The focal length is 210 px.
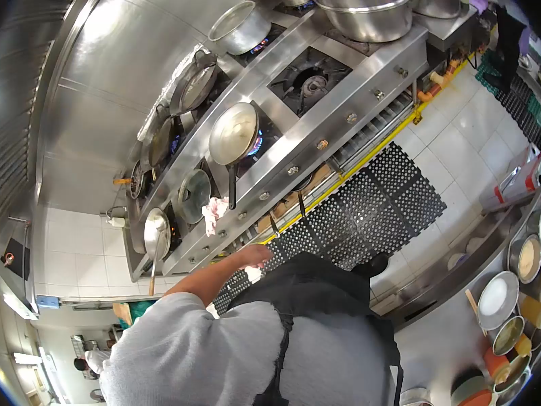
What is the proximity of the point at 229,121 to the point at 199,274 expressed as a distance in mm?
711

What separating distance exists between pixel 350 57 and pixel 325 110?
1.383ft

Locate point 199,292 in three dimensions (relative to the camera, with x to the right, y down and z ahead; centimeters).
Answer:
(-14.9, 18.8, 39.0)

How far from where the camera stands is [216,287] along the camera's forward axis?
0.44 m

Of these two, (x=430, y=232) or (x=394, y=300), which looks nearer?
(x=394, y=300)

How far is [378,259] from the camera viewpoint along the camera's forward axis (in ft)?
3.87

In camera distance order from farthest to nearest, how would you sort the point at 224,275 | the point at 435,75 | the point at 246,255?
1. the point at 435,75
2. the point at 246,255
3. the point at 224,275

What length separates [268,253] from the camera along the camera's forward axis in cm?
70.6

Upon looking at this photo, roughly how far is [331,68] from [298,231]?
114.9cm

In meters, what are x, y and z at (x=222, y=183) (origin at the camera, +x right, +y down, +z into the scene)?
(-0.250, -0.102, 1.052)

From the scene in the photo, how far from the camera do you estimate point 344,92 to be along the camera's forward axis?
0.71 m

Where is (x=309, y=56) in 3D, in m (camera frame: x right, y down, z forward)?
(0.182, -0.668, 0.769)

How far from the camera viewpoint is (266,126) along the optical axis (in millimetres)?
868

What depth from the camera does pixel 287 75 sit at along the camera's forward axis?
0.82 m

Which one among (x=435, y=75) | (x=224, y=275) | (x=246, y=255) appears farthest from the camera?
(x=435, y=75)

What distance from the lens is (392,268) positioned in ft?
3.75

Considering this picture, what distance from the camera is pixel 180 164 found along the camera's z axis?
48.53 inches

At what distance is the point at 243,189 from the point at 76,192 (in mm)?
1769

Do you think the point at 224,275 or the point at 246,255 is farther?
the point at 246,255

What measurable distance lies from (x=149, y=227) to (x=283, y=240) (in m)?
1.00

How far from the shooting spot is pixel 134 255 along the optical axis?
1.61 metres

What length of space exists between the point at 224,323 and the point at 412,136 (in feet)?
4.94
